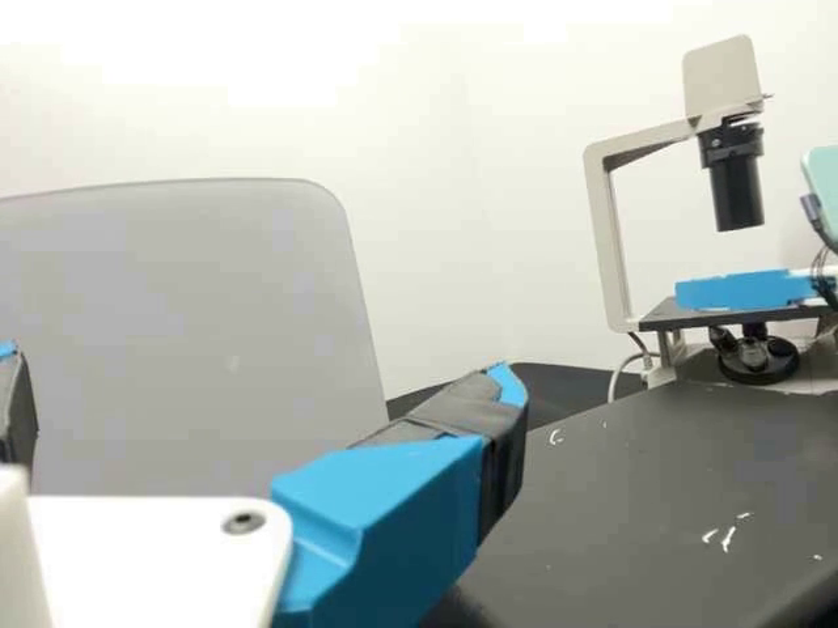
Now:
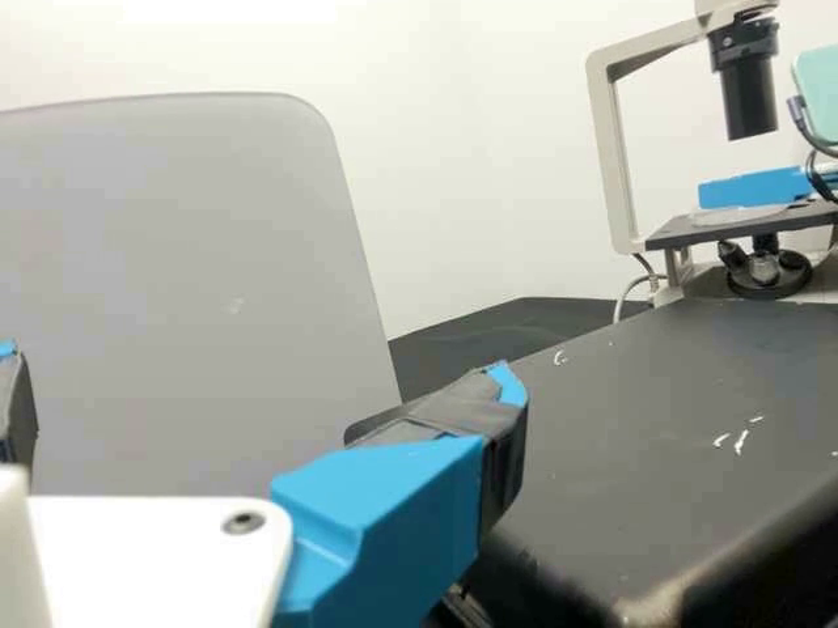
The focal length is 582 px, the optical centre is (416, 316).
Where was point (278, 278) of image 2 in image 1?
[287, 350]
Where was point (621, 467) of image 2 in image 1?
[614, 560]
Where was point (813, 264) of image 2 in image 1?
[800, 352]
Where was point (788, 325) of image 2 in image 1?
[775, 416]
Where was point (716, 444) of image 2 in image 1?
[705, 540]
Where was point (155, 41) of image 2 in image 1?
[177, 109]
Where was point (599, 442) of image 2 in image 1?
[593, 532]
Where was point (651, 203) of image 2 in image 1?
[645, 283]
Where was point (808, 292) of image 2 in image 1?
[795, 380]
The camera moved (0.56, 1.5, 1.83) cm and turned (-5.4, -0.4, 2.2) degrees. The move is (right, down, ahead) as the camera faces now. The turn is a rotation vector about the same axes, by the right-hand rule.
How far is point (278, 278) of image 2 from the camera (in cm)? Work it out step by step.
Same point in image 1: (287, 350)
Lens distortion: small
Without the rotation = (287, 350) rotated by (5.4, 0.4, -2.2) degrees = (292, 300)
Disparity in y = 300 - 278 = 22 px
Pixels from centre = 300 - 316 = -16 px
Depth = (focal length * move down - pixels from centre * move ahead) / disparity = (582 * 1.5 - (-16) * 1.83) / 22 = (873 - (-29.28)) / 22 = 902.28 / 22 = 41.0 cm
